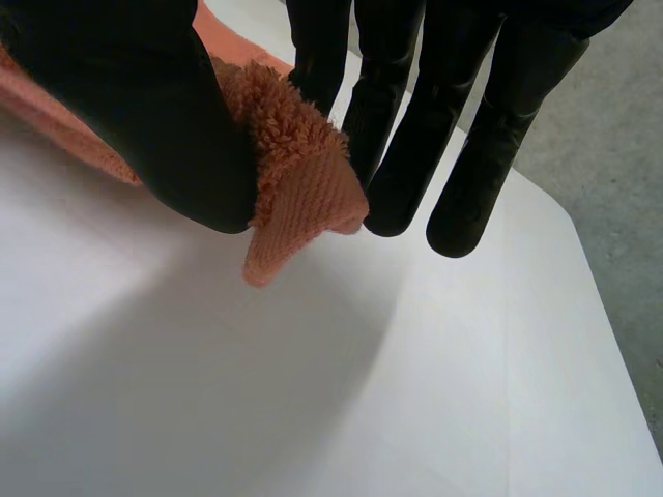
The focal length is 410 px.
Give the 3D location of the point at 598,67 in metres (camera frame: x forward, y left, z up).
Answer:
(0.526, -0.352, 0.231)

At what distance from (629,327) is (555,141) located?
355mm

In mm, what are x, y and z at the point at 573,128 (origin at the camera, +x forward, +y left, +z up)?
(568, -345, 163)

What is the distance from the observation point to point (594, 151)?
574mm

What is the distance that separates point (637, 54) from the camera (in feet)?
1.662

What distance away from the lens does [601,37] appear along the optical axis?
0.511 metres

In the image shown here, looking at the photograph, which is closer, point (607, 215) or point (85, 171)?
point (85, 171)

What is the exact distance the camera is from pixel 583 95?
545 mm

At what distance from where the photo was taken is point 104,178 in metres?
0.173

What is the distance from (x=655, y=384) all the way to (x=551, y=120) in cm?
52.0

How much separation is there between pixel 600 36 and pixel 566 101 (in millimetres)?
82

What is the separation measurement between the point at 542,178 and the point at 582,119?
9.6 cm

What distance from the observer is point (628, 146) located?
1.826 feet

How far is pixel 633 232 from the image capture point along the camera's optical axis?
60.7 cm

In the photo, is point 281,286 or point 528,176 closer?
point 281,286

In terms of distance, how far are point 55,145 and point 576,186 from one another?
653mm

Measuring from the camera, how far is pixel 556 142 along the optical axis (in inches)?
22.99

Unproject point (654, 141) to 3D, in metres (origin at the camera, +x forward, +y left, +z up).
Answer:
(0.544, -0.439, 0.140)

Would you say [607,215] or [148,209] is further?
[607,215]

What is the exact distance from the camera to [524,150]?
60.5 cm

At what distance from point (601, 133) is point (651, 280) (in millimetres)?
256
